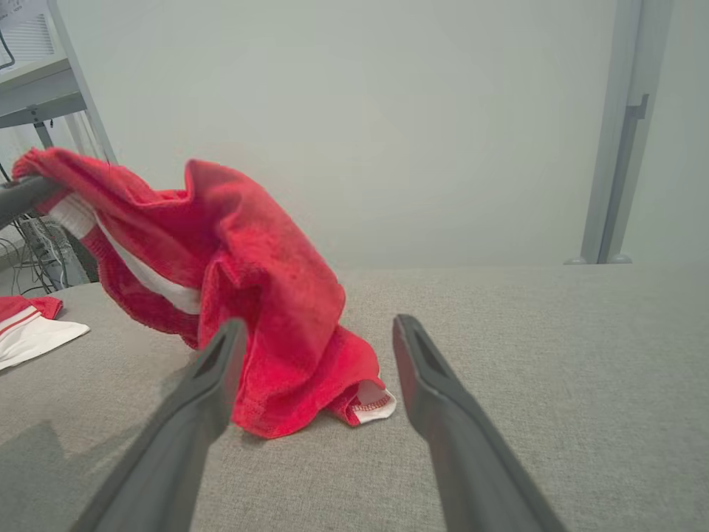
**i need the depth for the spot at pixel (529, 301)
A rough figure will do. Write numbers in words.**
Thirty-five centimetres.

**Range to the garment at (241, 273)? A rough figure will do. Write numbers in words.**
Twenty-one centimetres.

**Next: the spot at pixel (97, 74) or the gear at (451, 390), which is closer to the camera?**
No gear in this image.

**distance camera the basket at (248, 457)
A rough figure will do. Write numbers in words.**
Basket not found.

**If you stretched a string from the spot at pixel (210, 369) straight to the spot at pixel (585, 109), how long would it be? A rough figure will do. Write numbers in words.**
Sixty-nine centimetres.

